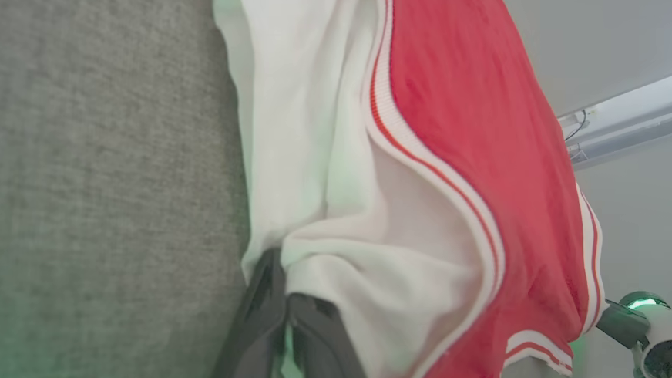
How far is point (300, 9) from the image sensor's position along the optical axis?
93 mm

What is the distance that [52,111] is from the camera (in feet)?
0.19

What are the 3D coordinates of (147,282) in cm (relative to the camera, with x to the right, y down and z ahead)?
(-3.5, 1.7, 6.7)

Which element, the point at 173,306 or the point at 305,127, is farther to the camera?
the point at 305,127

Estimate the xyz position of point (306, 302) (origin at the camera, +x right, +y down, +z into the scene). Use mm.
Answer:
(-6, 23, 76)

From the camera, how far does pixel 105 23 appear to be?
0.07 m

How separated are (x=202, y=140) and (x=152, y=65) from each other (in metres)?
0.02

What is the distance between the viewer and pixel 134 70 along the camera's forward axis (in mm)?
69

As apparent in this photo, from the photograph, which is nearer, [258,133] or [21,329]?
[21,329]

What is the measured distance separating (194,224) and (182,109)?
2.4 centimetres

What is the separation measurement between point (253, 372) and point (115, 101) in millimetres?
54

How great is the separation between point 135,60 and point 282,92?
3.2 cm

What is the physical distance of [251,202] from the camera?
84 millimetres

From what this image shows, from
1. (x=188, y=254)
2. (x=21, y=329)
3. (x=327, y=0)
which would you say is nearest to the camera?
(x=21, y=329)

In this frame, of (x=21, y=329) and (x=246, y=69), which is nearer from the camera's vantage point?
(x=21, y=329)

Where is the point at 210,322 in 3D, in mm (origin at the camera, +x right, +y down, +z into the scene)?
(-26, 28, 76)

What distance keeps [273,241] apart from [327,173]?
0.02 m

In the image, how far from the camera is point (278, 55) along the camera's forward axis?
87 mm

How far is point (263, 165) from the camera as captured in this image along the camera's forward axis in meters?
0.09

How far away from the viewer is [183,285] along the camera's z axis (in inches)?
2.84

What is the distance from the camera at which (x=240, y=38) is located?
8.3cm

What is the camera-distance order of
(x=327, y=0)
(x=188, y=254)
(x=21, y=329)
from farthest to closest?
(x=327, y=0) → (x=188, y=254) → (x=21, y=329)
